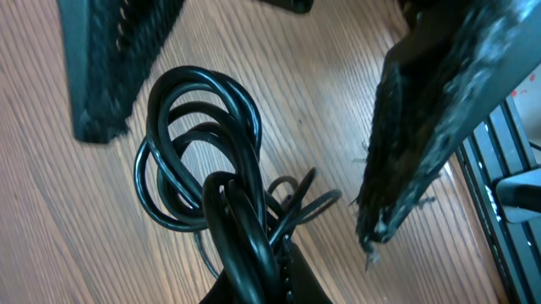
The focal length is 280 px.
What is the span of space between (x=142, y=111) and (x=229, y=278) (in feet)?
1.027

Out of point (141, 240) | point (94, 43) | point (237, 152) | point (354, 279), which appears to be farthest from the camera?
point (141, 240)

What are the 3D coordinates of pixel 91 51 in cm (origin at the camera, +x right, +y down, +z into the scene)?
(-4.4, -2.5, 6.6)

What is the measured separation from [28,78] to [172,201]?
361 millimetres

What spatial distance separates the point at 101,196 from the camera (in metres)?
0.336

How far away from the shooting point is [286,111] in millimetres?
315

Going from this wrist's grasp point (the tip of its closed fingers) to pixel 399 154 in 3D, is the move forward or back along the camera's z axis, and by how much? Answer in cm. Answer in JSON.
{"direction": "back", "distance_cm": 2.2}

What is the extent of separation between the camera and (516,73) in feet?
0.199

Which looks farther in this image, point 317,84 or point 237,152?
point 317,84

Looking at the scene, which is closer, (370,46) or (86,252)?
(370,46)

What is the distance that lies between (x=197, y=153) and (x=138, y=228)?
0.119 meters

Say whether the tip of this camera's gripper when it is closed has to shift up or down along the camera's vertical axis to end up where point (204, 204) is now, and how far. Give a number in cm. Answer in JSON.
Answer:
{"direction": "up", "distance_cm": 1.8}

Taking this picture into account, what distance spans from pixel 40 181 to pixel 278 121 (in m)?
0.310

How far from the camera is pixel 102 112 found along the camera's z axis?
0.074 m

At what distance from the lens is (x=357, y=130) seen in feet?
1.011

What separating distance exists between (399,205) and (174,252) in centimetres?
31.5

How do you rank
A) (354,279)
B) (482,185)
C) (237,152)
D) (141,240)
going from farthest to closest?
(141,240), (354,279), (482,185), (237,152)

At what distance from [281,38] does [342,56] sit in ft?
0.239

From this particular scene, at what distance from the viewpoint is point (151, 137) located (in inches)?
4.46

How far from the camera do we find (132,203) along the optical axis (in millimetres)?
333

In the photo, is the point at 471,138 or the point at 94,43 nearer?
the point at 94,43

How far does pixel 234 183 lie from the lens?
0.090 meters

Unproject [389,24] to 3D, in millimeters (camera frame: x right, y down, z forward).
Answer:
(131, -142, 303)

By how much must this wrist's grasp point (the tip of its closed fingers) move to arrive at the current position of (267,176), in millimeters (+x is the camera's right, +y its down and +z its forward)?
(-3, -5, 223)

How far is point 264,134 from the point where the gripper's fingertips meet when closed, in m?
0.229

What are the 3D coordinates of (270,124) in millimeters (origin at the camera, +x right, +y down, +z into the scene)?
(-1, -32, 317)

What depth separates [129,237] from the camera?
334 millimetres
